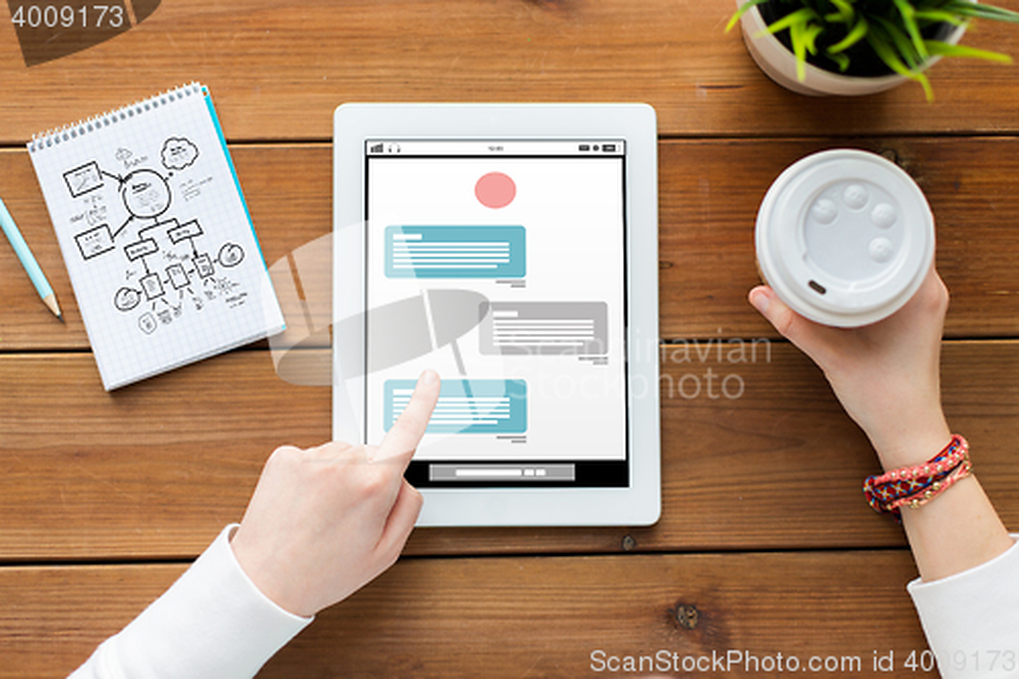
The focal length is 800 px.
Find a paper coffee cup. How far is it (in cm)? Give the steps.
Position in the image: (844, 237)
Edges: (759, 219), (932, 257)
Size in pixels = sqrt((932 - 759)**2 + (257 - 219)**2) = 177 px
Physical size ~ 8.9 cm
Distance from the camera = focal length * physical size / size in pixels = 800 * 8.9 / 177 = 40.2 cm
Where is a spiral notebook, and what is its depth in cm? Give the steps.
Position in the image: (155, 235)
Edges: (119, 113), (192, 361)
Size in pixels = sqrt((192 - 119)**2 + (361 - 113)**2) = 259 px
Physical size ~ 15.0 cm
Distance from the camera = focal length * physical size / size in pixels = 800 * 15.0 / 259 = 46.3 cm
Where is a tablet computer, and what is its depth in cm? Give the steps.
Position in the image: (504, 304)
Edges: (459, 105), (553, 525)
Size in pixels = sqrt((553 - 459)**2 + (525 - 105)**2) = 430 px
Physical size ~ 24.4 cm
Distance from the camera = focal length * physical size / size in pixels = 800 * 24.4 / 430 = 45.4 cm
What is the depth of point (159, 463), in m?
0.47
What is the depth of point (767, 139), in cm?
47.4
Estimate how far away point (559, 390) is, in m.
0.45
